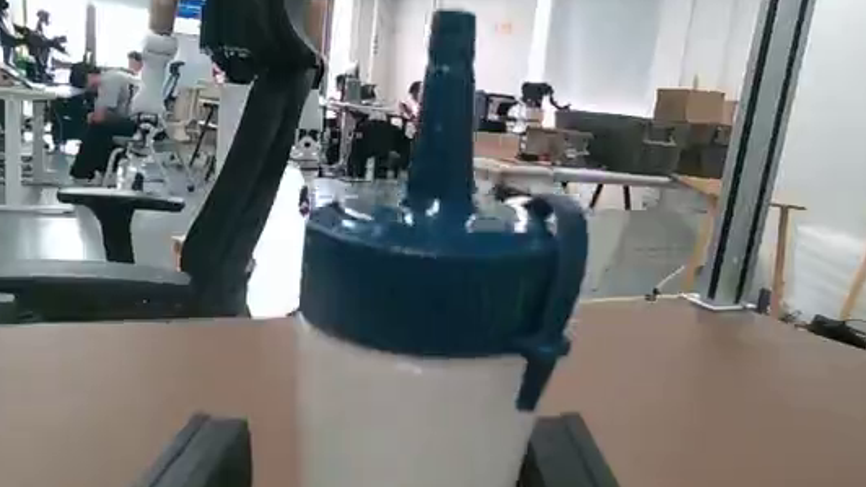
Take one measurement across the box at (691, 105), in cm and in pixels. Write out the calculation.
True span ≈ 28.7 cm
Edge pixels: (657, 104), (723, 107)
Span in the image = √((723 - 657)² + (107 - 104)²) = 66 px
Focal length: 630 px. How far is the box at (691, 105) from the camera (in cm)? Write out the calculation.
Distance = focal length × true span / span in the image = 630 × 28.7 / 66 = 274.0 cm
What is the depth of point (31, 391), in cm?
34.6
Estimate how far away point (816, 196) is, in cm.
321.4
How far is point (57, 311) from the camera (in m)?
0.778
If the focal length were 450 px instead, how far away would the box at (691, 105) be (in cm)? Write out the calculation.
Distance = focal length × true span / span in the image = 450 × 28.7 / 66 = 195.7 cm
